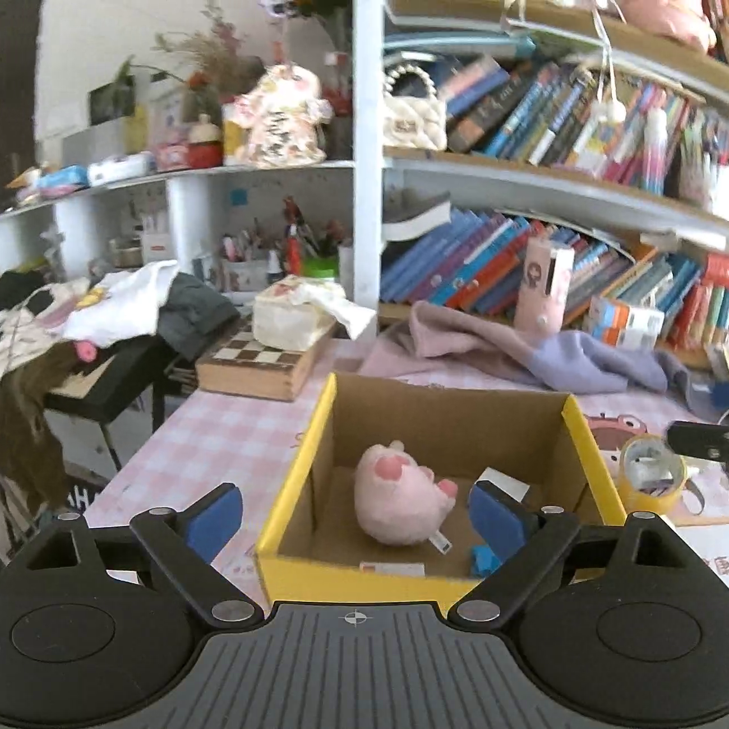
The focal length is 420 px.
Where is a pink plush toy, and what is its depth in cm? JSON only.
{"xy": [401, 507], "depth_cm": 31.7}
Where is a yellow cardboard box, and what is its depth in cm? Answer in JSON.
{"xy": [531, 436], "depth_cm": 38.4}
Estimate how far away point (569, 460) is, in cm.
33.8
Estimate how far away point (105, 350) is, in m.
0.615
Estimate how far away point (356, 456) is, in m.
0.427
